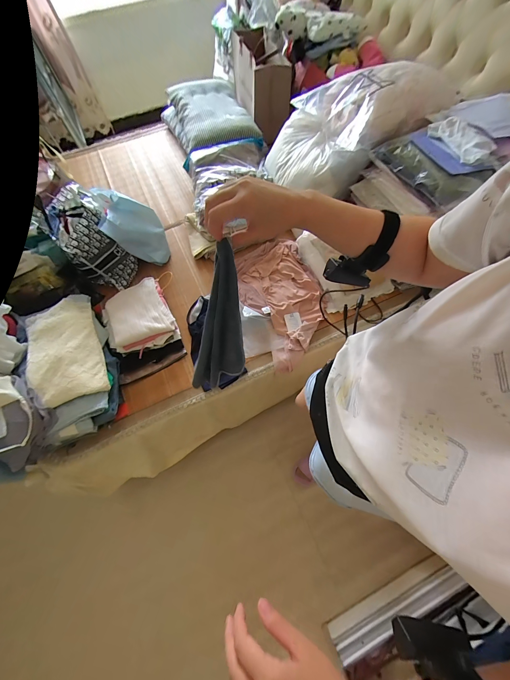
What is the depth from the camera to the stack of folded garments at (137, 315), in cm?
108.1
